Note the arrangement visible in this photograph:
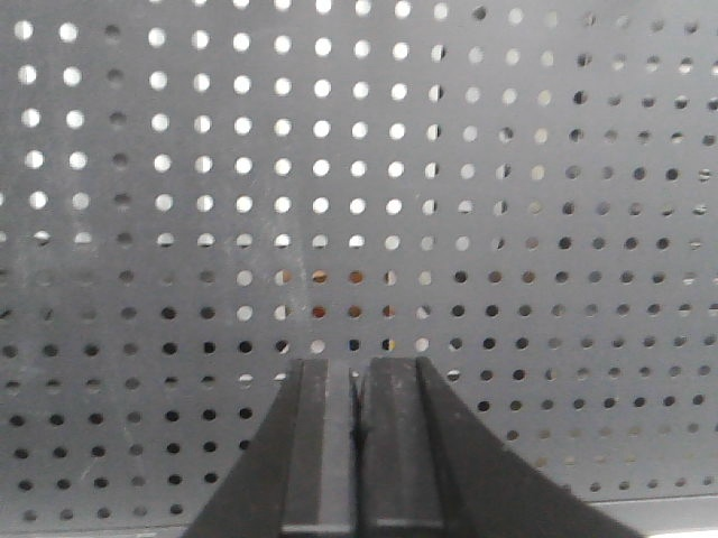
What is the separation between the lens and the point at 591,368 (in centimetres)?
27.1

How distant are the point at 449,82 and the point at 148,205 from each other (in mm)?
133

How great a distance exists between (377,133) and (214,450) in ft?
0.526

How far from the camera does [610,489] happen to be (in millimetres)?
288

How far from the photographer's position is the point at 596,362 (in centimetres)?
27.0

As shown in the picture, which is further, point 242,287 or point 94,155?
point 242,287

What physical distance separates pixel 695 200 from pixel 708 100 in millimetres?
45

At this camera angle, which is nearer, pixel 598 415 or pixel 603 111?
pixel 603 111

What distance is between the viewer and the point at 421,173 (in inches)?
9.26

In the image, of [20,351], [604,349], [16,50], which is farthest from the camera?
[604,349]

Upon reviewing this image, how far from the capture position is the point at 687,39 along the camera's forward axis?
241 millimetres

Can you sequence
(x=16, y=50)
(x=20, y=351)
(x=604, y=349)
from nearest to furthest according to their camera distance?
(x=16, y=50), (x=20, y=351), (x=604, y=349)

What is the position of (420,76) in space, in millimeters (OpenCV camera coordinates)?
(26, -73, 228)

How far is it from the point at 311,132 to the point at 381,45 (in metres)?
0.045

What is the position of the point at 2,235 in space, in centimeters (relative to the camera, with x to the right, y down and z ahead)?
(-14.0, -0.8, 22.0)

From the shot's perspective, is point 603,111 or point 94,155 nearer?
point 94,155

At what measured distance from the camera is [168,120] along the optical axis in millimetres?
218

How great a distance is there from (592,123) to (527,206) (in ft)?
0.150

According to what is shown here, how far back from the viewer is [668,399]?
282 millimetres

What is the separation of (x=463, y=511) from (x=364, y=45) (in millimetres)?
191

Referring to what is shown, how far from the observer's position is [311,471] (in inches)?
3.14

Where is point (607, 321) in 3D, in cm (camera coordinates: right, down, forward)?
(11.9, 3.2, 26.6)

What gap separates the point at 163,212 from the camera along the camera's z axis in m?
0.226
